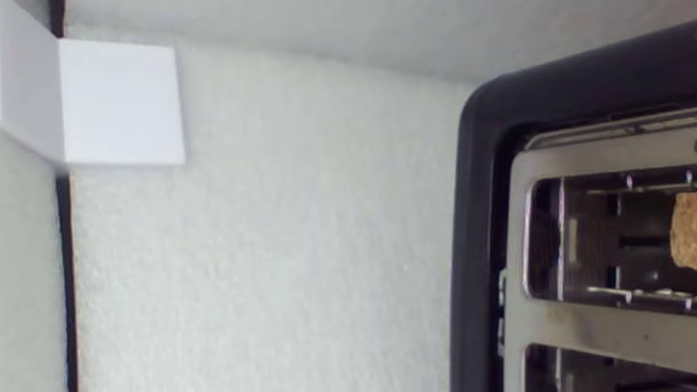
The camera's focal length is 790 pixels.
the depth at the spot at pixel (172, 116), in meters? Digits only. 0.480
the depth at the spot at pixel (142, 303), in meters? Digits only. 0.427
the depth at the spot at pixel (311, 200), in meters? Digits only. 0.494
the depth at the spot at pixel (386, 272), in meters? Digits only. 0.493
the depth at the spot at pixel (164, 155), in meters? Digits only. 0.466
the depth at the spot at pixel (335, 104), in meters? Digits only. 0.533
